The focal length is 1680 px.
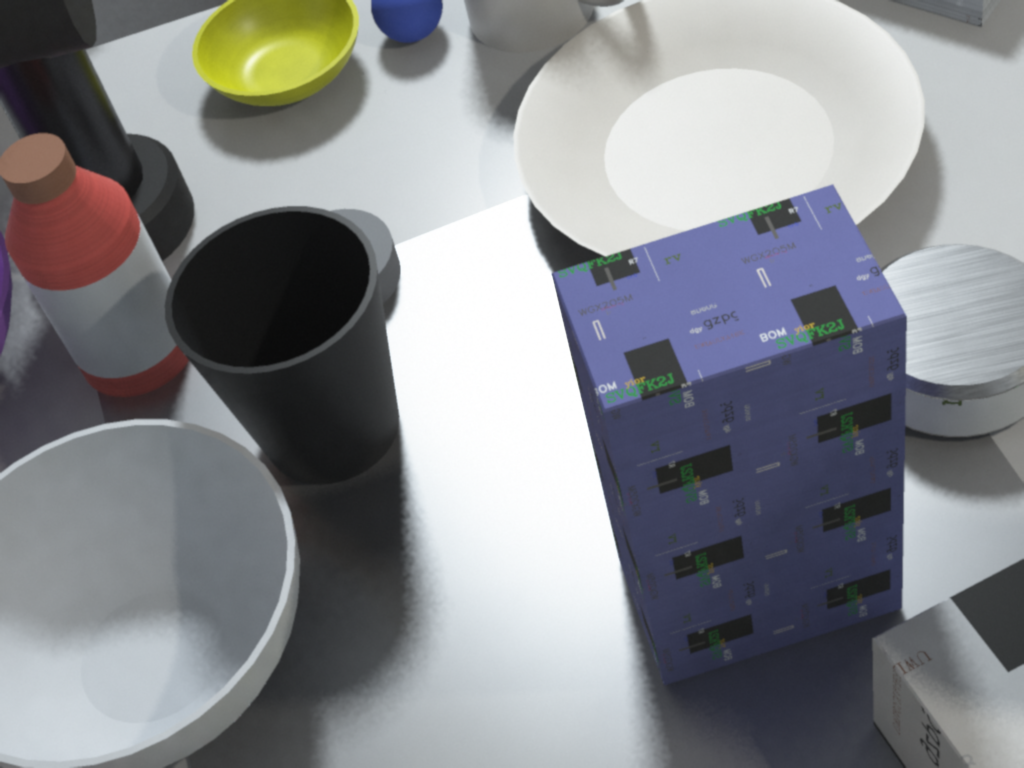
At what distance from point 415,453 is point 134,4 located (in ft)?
6.376

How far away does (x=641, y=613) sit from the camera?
66.3 centimetres

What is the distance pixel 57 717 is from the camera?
2.284 ft

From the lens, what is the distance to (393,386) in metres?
0.747

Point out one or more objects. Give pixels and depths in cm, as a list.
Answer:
- cup (283, 314): 76.1 cm
- bottle (90, 267): 74.0 cm

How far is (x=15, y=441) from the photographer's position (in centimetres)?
80.6

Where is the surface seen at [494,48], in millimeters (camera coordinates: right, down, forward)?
(-10, -184, 919)

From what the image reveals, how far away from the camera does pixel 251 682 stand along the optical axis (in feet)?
2.086

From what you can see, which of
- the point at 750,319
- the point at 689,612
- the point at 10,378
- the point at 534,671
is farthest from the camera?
the point at 10,378

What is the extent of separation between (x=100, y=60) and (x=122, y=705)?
43.0 centimetres

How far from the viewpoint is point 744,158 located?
2.716 feet

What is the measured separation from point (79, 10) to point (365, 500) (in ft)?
0.845

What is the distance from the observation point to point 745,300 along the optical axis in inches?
21.21

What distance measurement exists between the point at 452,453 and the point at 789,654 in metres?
0.180

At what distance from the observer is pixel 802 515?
1.957 feet

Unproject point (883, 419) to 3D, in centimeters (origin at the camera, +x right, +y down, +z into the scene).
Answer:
(12.5, 1.2, 56.4)

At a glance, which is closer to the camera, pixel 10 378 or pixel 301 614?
pixel 301 614
